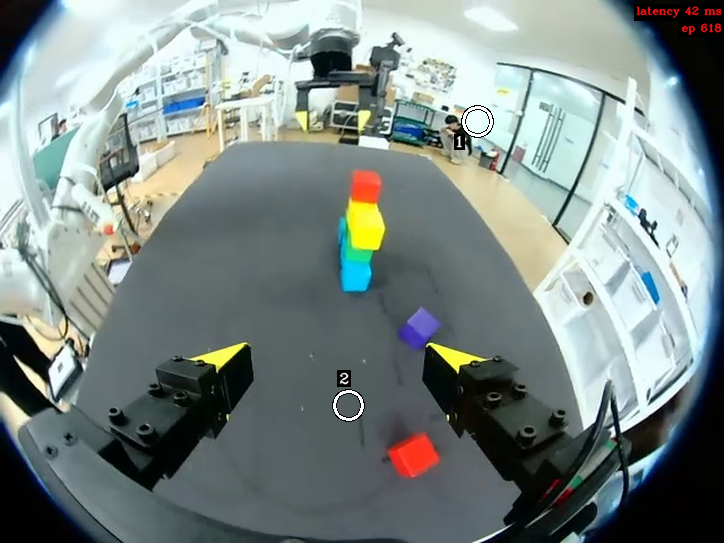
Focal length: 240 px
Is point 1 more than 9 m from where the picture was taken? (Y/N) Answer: N
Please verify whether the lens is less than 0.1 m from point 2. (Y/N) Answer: N
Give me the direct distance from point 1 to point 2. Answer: about 5.58 m
